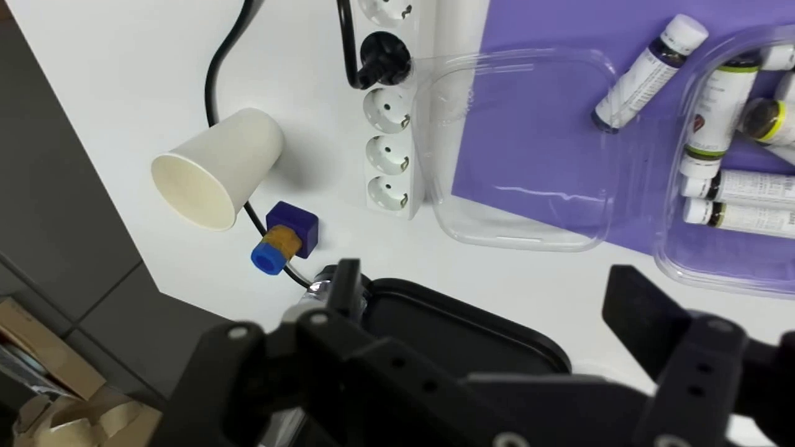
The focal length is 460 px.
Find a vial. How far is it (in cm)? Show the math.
Position in the image: (658, 64)
Edges: (634, 62), (661, 87)
Size in the image = √((661 − 634)² + (87 − 62)²) = 37 px
True size ≈ 2.3 cm
Depth = focal length × true size / size in the image = 460 × 2.3 / 37 = 28.6 cm
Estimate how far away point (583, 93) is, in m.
0.331
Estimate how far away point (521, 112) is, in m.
0.358
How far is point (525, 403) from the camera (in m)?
0.089
